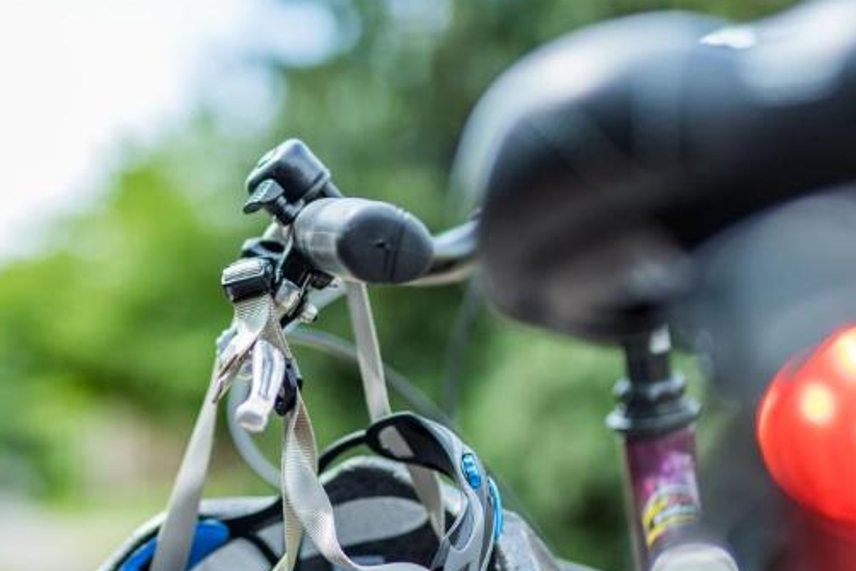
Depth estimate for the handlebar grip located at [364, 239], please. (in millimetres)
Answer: 925 millimetres
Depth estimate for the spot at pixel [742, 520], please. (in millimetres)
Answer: 958 millimetres
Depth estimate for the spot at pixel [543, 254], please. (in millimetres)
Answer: 884 millimetres
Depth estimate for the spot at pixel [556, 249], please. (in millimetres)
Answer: 879 millimetres
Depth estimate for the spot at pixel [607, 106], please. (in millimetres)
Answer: 829 millimetres
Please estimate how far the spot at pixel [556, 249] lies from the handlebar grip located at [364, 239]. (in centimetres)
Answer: 9.5 centimetres
